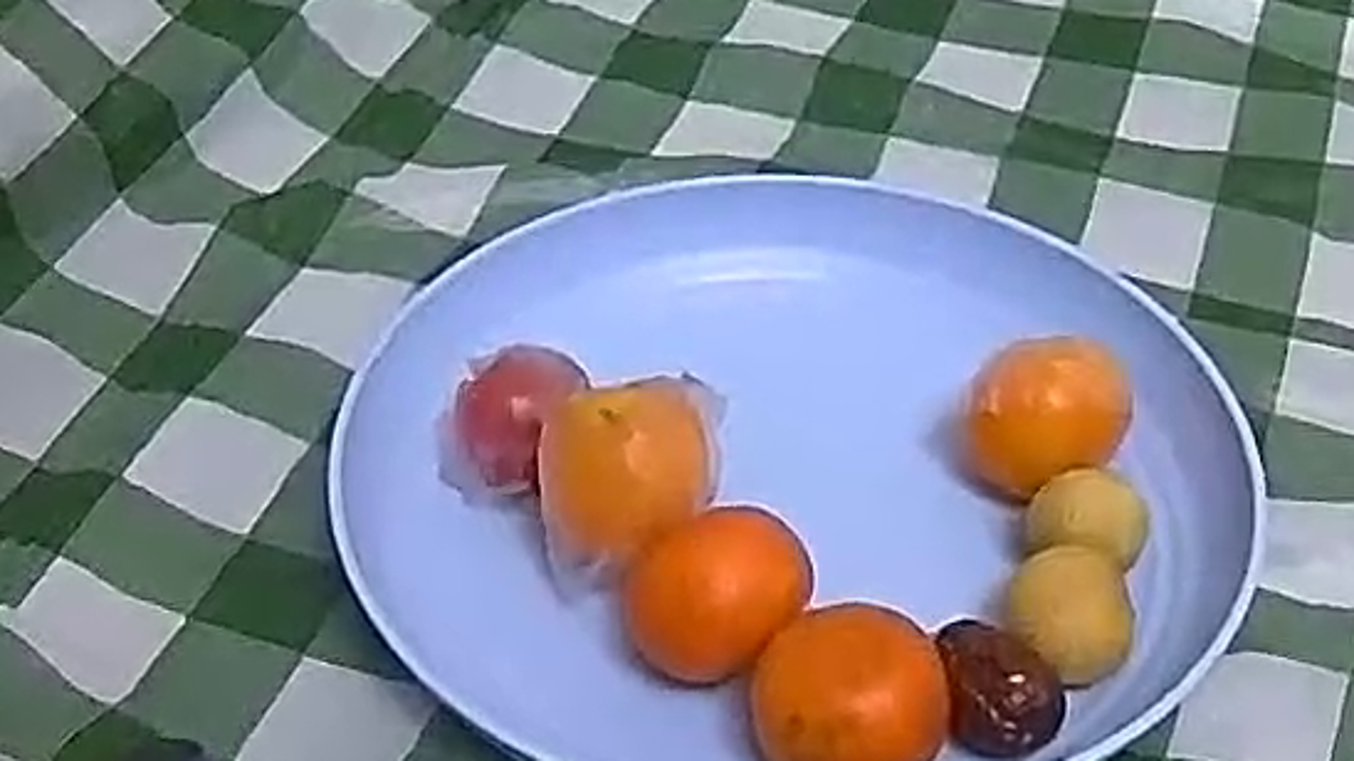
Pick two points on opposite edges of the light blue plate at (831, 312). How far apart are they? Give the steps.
Actual span ~ 19.9 cm
Opposite edges: (329, 508), (1263, 508)
Span in pixels = 1263 - 329 = 934 px
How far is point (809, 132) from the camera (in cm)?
53.6
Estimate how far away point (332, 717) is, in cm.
35.7
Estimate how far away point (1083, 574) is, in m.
0.375
